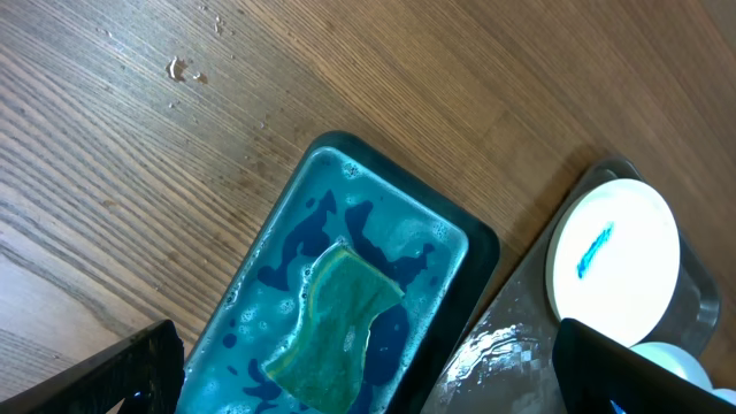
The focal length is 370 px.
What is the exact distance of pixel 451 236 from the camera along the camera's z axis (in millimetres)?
341

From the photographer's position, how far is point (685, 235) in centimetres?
44.9

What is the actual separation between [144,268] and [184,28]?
17.4 centimetres

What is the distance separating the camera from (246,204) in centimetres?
28.5

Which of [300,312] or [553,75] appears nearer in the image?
[300,312]

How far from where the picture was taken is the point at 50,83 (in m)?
0.241

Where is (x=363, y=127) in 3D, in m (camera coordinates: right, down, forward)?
(-0.004, -0.068, 0.312)

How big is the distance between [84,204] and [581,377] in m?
0.296

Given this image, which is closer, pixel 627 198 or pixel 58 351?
pixel 58 351

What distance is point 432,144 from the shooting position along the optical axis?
333mm

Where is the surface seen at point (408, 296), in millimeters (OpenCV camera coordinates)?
(35, 78, 331)

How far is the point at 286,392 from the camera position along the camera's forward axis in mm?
298

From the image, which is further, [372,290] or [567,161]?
[567,161]

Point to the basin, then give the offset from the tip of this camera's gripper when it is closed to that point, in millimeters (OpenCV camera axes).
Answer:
(480, 255), offset (106, 11, 257)

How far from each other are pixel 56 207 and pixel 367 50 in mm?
253

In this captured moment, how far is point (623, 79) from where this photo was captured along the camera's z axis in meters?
0.404

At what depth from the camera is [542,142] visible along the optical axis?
0.373m

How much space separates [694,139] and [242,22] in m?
0.519
